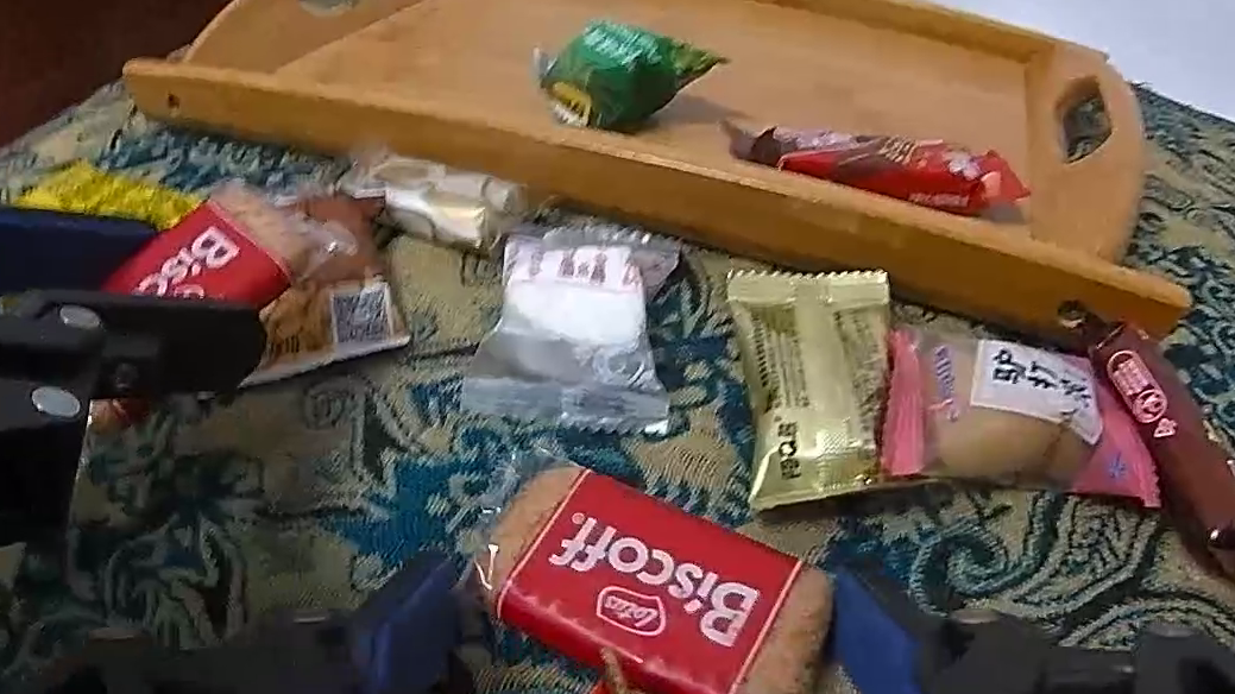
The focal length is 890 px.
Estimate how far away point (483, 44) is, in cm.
35.8
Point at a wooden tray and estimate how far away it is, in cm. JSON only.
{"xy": [420, 69], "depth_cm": 33.5}
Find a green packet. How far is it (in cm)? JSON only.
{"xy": [611, 75], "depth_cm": 27.3}
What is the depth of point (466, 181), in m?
0.244
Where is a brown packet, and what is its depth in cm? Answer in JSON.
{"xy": [810, 338], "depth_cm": 20.4}
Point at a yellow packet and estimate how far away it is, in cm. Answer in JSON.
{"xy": [76, 188], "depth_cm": 25.2}
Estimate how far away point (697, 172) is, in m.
0.235
